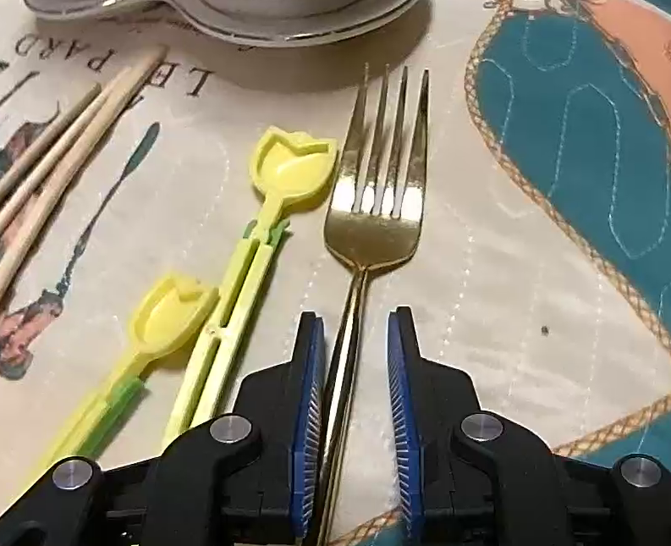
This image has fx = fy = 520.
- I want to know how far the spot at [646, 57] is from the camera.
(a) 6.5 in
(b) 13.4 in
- (a)
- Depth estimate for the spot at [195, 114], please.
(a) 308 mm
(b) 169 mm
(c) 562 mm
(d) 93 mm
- (b)
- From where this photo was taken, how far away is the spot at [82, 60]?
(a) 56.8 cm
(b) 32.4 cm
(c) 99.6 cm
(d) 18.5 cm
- (d)
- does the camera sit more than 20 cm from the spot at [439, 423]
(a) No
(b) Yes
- (a)
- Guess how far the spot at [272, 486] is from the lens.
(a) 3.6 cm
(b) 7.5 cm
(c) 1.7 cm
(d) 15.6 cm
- (b)
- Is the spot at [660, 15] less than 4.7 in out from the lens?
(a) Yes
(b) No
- (b)
